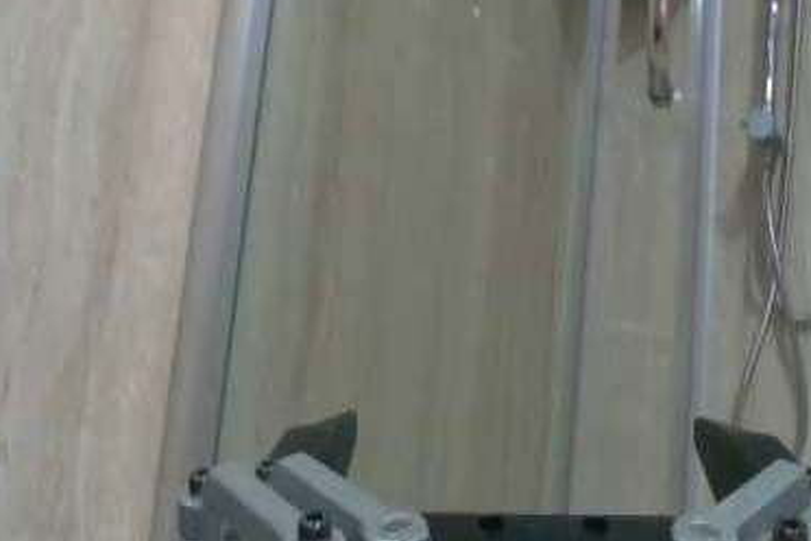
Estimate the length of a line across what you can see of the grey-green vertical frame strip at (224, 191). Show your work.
Physical size ≈ 4.7 cm
Edge pixels: (196, 188), (248, 194)
Apparent size = √((248 − 196)² + (194 − 188)²) = 52 px
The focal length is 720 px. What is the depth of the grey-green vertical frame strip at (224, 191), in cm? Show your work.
Distance = focal length × physical size / apparent size = 720 × 4.7 / 52 = 65.1 cm
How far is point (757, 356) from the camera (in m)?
1.15
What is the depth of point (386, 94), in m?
0.87
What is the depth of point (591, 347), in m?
0.50
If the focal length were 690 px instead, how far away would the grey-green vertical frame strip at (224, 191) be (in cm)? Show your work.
Distance = focal length × physical size / apparent size = 690 × 4.7 / 52 = 62.4 cm
